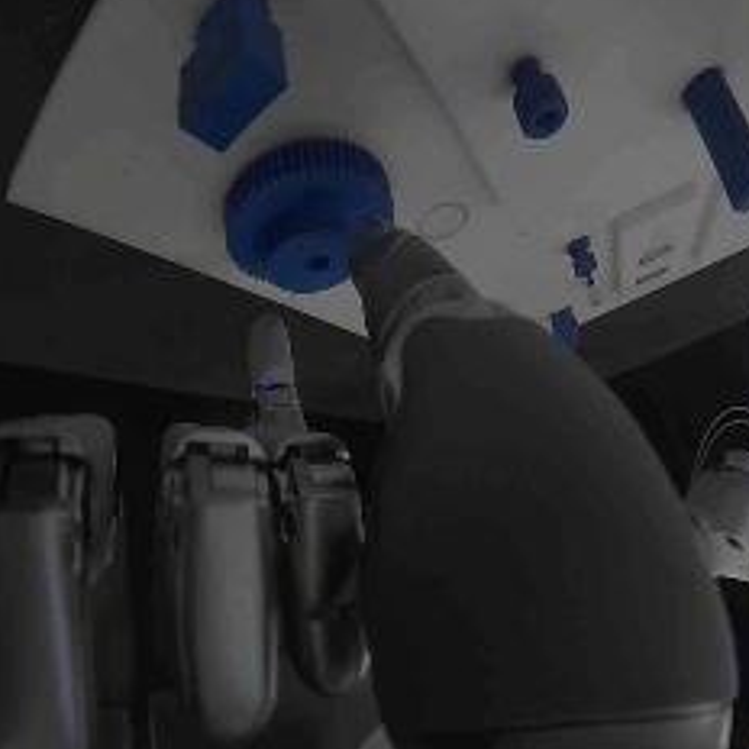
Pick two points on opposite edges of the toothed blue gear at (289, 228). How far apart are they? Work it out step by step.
Actual size ≈ 5.0 cm
Edge pixels: (252, 277), (353, 147)
Size in the image = sqrt((353 - 252)^2 + (277 - 147)^2) = 165 px
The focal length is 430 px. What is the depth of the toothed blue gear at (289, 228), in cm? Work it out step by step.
Distance from the camera = focal length * actual size / size in the image = 430 * 5.0 / 165 = 13.0 cm
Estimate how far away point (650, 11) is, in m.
0.084
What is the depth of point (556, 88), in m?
0.094
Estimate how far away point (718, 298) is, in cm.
42.9
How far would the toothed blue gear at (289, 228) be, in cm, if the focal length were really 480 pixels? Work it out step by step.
Distance from the camera = focal length * actual size / size in the image = 480 * 5.0 / 165 = 14.5 cm
